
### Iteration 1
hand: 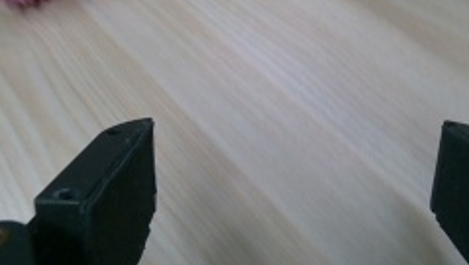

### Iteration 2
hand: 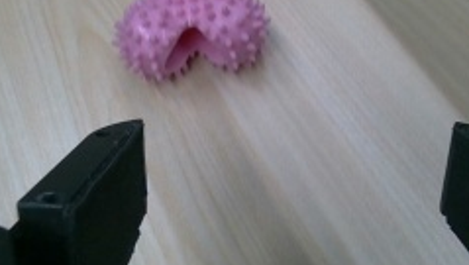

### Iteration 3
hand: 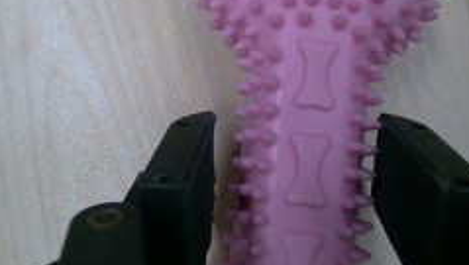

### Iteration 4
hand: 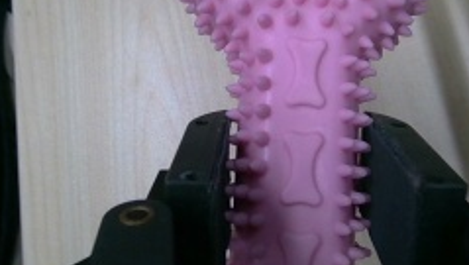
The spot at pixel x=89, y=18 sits 210 millimetres from the camera.
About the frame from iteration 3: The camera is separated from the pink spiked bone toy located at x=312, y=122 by 77 millimetres.
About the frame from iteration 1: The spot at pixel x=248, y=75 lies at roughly 145 millimetres from the camera.
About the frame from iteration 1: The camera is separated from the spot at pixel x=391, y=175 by 120 millimetres.
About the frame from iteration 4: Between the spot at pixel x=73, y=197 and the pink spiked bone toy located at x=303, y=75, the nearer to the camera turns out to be the pink spiked bone toy located at x=303, y=75.
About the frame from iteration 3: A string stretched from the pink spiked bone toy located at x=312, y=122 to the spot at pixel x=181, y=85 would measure 54 millimetres.
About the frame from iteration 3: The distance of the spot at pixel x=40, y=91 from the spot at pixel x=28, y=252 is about 44 millimetres.
